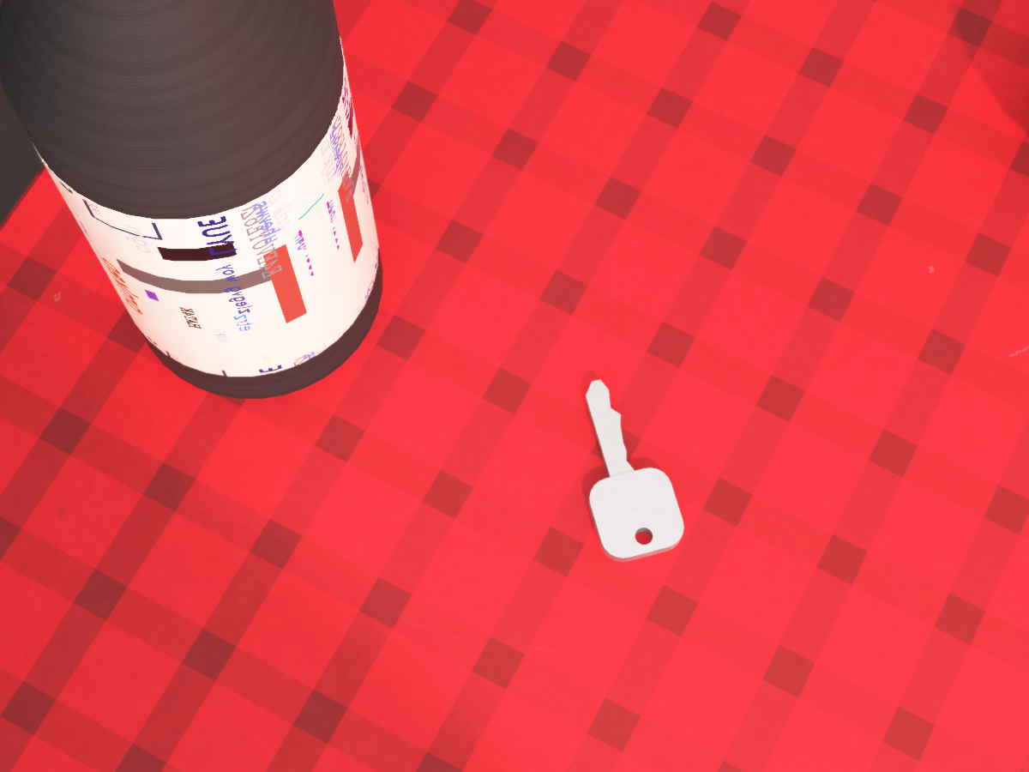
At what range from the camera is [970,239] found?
0.393 metres

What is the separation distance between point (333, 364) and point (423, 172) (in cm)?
5.6

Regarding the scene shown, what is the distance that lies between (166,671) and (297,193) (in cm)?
11.9

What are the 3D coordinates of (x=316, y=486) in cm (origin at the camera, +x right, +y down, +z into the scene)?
(-4.5, 2.3, 37.1)

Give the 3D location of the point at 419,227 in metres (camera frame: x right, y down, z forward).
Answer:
(-0.023, -0.038, 0.394)

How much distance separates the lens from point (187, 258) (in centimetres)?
30.6

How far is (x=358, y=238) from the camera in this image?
13.59 inches

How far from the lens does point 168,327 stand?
34.4 cm

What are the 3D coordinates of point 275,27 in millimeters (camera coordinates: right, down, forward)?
(-40, -60, 272)

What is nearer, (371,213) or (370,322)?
(371,213)

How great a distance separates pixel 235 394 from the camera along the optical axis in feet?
1.233

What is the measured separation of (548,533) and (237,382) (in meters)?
0.078

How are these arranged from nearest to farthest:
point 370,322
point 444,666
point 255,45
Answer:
point 255,45 < point 444,666 < point 370,322

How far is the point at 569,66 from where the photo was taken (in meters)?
0.410

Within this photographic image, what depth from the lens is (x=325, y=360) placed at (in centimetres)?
37.2

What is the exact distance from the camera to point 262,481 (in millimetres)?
372

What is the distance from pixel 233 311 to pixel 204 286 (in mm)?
14

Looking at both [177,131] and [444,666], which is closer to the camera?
[177,131]

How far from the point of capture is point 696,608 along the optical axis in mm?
361

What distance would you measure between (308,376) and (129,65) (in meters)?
0.124

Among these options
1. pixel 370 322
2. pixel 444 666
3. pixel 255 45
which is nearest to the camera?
pixel 255 45

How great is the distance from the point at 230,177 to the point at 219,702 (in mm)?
128
